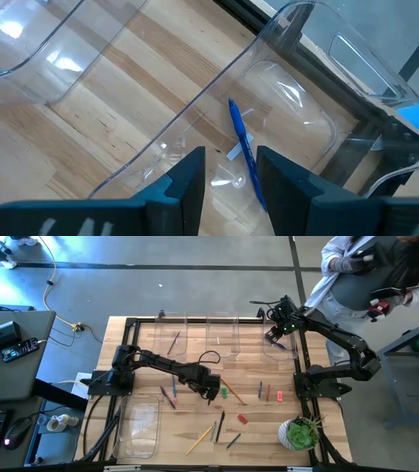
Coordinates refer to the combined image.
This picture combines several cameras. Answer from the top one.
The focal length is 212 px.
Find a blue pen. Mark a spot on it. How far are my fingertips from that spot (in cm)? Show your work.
Where the fingertips would meet: at (233, 154), depth ~ 10.9 cm
Blue pen: at (243, 149), depth ~ 25.7 cm
Forward = object depth - fingertip depth = 25.7 - 10.9 = 14.8 cm
Right of the fingertips ~ 2.6 cm
Down from the fingertips ~ 1.9 cm
Straight-line distance = sqrt(forward**2 + right**2 + down**2) = sqrt(14.8**2 + 2.6**2 + 1.9**2) = 15.1 cm
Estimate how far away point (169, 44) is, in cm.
26.4
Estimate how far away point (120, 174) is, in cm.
25.3
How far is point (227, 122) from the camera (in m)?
0.27
